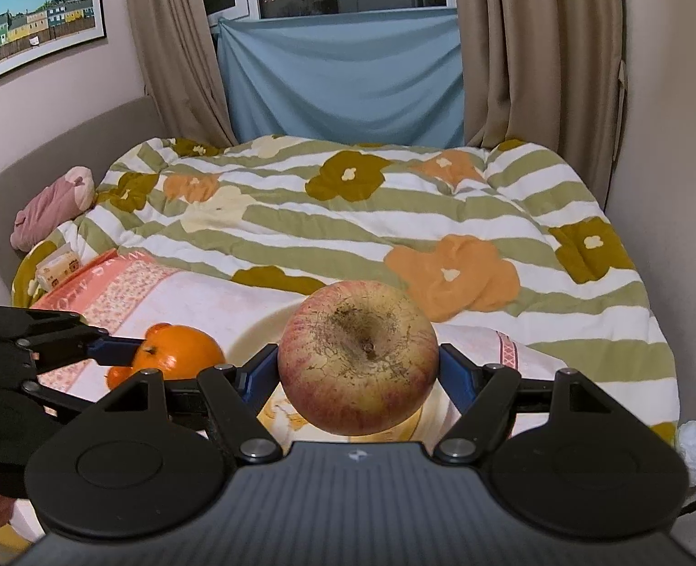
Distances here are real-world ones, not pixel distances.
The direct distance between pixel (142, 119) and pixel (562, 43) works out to 1843 mm.
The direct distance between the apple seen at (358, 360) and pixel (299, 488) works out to 71 mm.
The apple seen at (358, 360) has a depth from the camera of 117 mm.
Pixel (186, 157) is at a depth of 1315 mm.
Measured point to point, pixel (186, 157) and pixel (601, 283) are 1549 mm apart.
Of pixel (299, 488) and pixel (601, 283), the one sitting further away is pixel (601, 283).
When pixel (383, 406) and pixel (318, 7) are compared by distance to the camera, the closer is pixel (383, 406).
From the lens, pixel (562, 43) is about 754 mm away.
